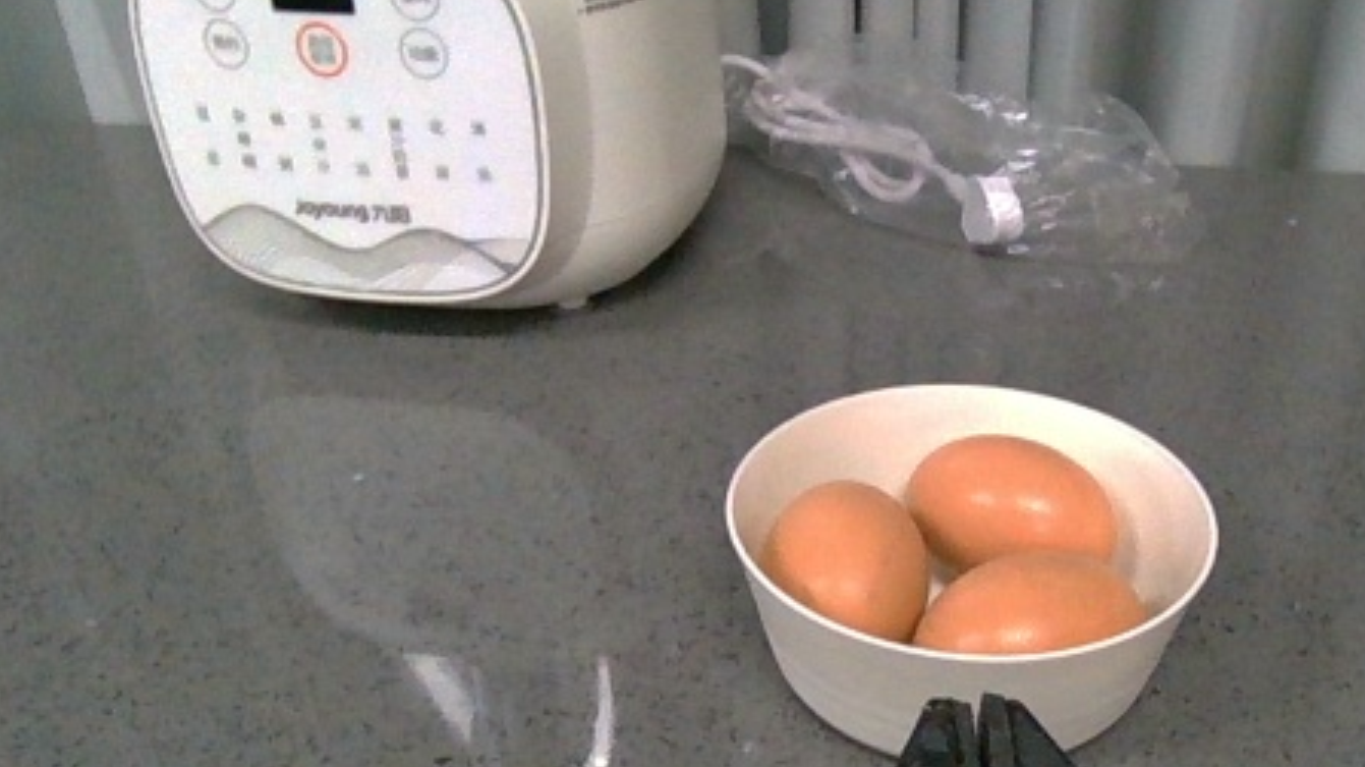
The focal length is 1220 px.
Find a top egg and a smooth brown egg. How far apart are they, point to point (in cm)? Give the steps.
Top egg: pixel (987, 493), depth ≈ 31.8 cm
Smooth brown egg: pixel (847, 554), depth ≈ 28.9 cm
Offset across the image ≈ 3.9 cm
Depth offset = 31.8 - 28.9 = 2.9 cm
Straight-line distance = √(offset across the image² + depth offset²) = √(3.9² + 2.9²) = 4.9 cm
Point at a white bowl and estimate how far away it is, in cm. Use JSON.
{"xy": [865, 682], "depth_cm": 26.6}
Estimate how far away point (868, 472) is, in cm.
34.0
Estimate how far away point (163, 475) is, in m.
0.39
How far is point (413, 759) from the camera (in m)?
0.29
